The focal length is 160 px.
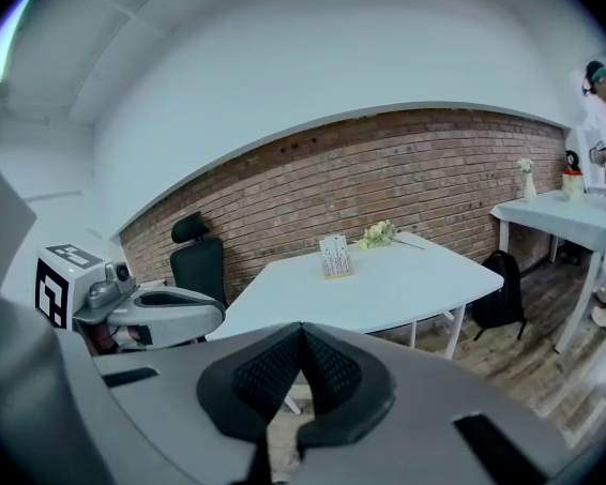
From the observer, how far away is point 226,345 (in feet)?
0.222

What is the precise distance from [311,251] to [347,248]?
0.492m

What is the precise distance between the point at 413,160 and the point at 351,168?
0.379 metres

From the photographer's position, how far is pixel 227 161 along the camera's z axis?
954 mm

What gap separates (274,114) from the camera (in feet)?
2.360

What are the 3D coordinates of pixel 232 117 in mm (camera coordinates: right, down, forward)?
(-400, -714, 751)

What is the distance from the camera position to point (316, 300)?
1.419 feet

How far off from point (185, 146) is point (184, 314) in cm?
120.5

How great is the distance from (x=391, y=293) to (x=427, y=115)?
3.589 feet

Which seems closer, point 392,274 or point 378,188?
point 392,274

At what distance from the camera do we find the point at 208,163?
2.756ft

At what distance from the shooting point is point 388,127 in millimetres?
754

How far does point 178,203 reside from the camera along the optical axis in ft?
3.595

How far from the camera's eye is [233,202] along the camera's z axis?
1.016 metres

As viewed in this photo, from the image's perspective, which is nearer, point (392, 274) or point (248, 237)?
point (392, 274)

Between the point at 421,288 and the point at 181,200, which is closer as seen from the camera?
the point at 421,288

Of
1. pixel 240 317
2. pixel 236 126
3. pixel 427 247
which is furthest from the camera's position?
pixel 236 126

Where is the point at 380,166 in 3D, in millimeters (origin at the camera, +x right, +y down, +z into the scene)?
(438, -434, 819)

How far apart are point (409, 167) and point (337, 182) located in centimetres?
43.6

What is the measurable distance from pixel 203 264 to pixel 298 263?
652 mm

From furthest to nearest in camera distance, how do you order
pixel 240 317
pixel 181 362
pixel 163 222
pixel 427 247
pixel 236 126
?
pixel 163 222
pixel 236 126
pixel 427 247
pixel 240 317
pixel 181 362

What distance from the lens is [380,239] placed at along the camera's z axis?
68.9 cm

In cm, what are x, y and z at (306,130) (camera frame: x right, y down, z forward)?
(2.0, -65.5, 83.7)
